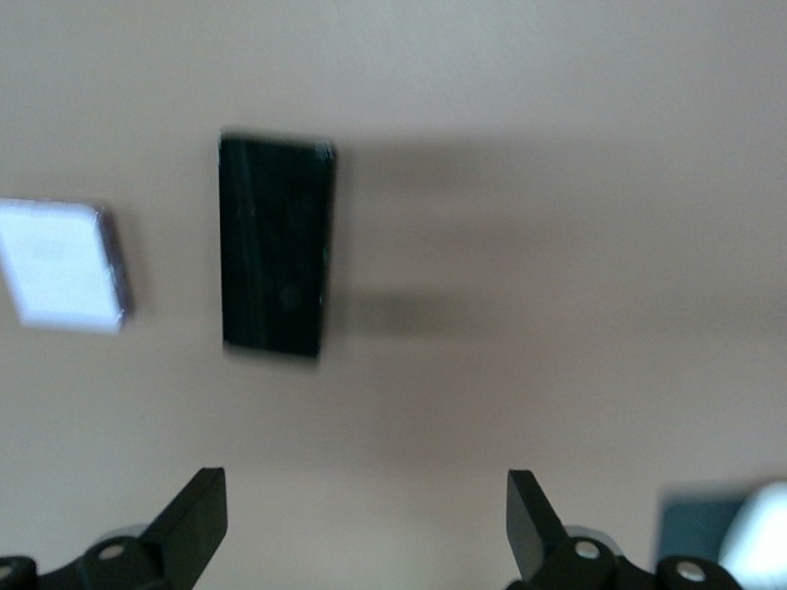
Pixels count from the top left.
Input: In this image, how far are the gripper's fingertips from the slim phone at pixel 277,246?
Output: roughly 187 mm
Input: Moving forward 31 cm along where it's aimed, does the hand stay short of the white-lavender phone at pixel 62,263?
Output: no
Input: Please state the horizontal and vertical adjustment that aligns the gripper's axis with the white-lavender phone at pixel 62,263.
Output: 220 mm to the left, 73 mm up
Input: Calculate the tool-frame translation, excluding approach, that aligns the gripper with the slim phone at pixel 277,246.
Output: 68 mm to the left, 84 mm up
